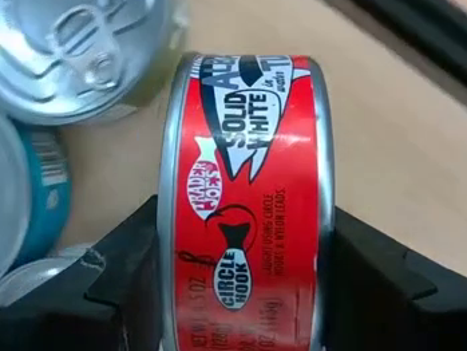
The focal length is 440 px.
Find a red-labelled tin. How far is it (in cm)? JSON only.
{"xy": [242, 213], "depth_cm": 8.2}
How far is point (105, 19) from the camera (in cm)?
15.2
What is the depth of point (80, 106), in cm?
15.4
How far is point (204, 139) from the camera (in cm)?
8.5
